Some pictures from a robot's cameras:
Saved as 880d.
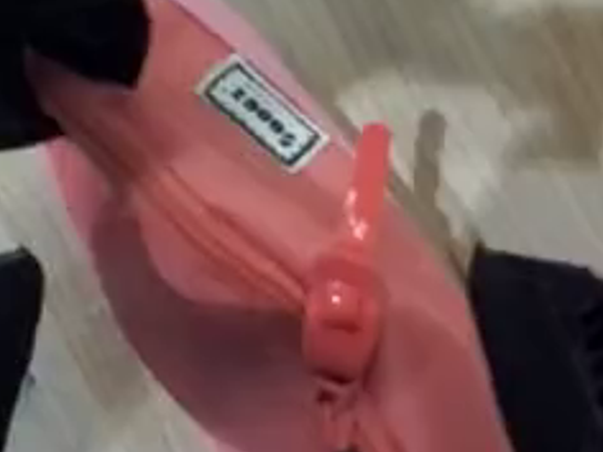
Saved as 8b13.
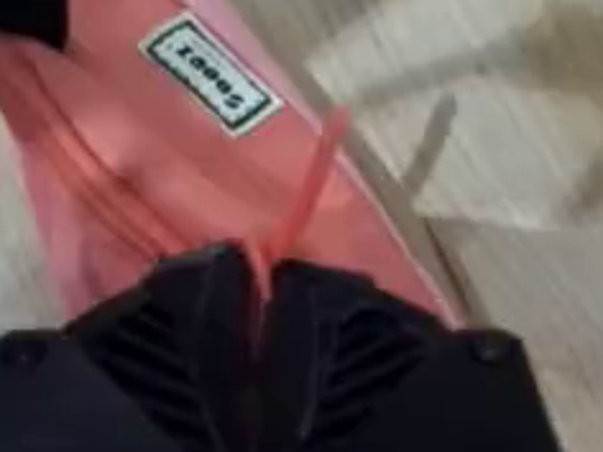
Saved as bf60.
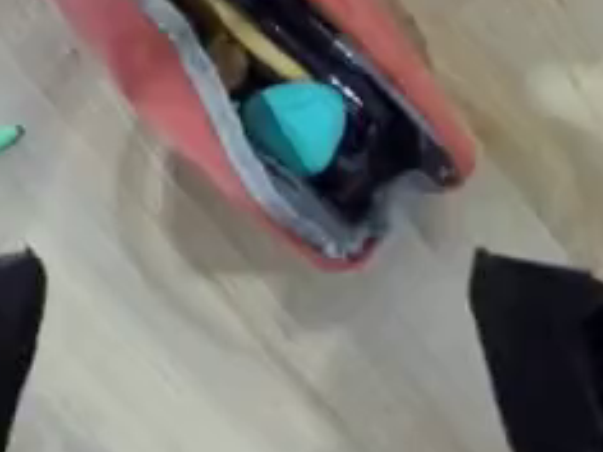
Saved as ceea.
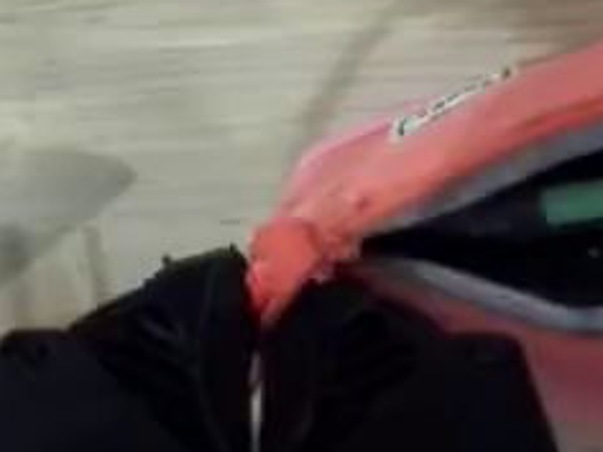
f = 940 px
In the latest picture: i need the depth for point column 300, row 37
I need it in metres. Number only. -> 0.300
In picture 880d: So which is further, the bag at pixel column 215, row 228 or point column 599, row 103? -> point column 599, row 103
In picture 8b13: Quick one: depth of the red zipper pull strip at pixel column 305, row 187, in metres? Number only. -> 0.217
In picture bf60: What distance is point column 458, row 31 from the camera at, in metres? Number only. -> 0.404
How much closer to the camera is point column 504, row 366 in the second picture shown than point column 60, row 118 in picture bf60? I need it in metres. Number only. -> 0.261
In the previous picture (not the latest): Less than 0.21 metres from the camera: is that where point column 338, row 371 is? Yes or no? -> No
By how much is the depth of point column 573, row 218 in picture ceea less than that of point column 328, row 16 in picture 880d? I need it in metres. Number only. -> 0.044
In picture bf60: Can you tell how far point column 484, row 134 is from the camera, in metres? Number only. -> 0.414
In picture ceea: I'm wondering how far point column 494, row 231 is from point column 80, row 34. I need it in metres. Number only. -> 0.158
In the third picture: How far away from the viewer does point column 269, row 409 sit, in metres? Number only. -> 0.449
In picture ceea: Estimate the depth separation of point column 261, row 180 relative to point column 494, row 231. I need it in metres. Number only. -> 0.052
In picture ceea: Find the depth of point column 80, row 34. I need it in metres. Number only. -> 0.318
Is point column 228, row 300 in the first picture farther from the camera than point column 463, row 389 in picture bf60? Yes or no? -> No
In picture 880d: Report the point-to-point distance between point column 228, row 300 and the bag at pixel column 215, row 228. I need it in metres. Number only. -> 0.022
